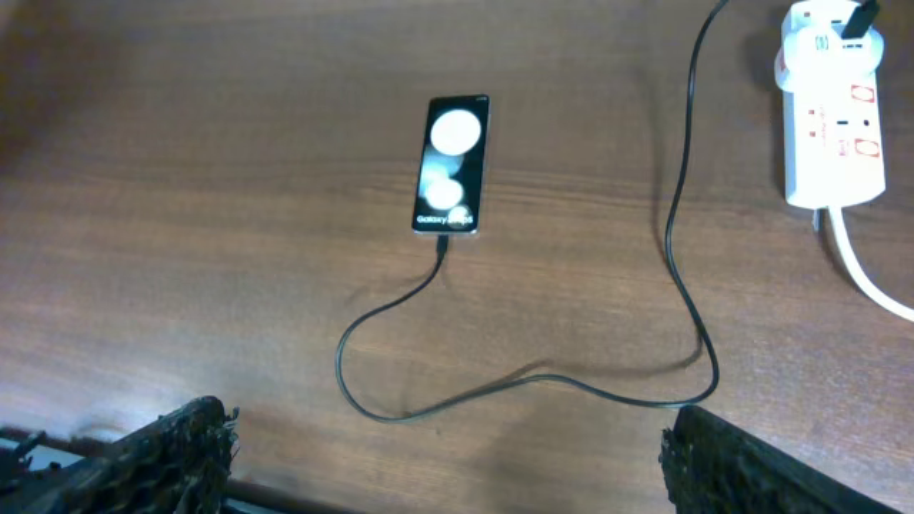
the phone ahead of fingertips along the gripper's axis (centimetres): 41.0
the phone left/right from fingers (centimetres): left by 0.7
